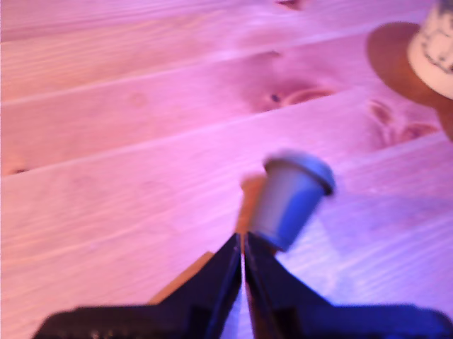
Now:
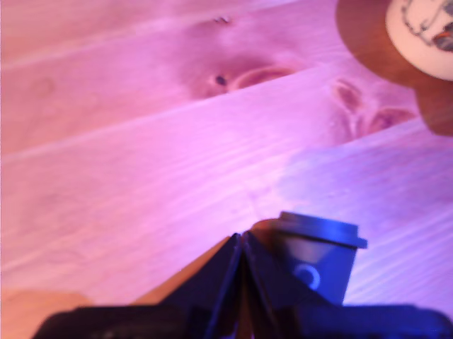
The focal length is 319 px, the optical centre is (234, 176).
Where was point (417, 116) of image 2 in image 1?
[439, 130]
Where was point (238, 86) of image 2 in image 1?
[290, 103]
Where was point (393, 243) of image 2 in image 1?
[428, 231]
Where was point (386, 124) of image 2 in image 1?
[414, 136]
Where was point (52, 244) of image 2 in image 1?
[149, 218]
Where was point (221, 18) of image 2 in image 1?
[273, 51]
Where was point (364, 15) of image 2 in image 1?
[389, 50]
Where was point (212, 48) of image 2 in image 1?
[267, 73]
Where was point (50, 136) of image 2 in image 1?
[145, 137]
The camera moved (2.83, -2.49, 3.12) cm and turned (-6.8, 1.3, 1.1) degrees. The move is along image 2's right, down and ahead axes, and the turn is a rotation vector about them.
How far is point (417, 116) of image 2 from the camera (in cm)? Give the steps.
Match in image 1: (439, 130)
Lens distortion: small
Without the rotation = (439, 130) rotated by (6.8, -1.3, -1.1) degrees = (433, 87)
Parallax in y = 87 − 116 = -29 px
Pixels from centre = 87 − 176 = -89 px
Depth = (focal length × move down − pixels from centre × move ahead) ÷ parallax = (319 × (-2.49) − (-89) × 3.12) ÷ (-29) = (-794.31 − (-277.68)) ÷ (-29) = -516.63 ÷ (-29) = 17.8 cm
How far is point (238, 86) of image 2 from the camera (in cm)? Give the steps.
Match in image 1: (290, 103)
Lens distortion: small
Without the rotation = (290, 103) rotated by (6.8, -1.3, -1.1) degrees = (283, 61)
Parallax in x = 283 − 238 = 45 px
Pixels from centre = 283 − 234 = 49 px
Depth = (focal length × move right − pixels from centre × move ahead) ÷ parallax = (319 × 2.83 − 49 × 3.12) ÷ 45 = (902.77 − 152.88) ÷ 45 = 749.89 ÷ 45 = 16.7 cm
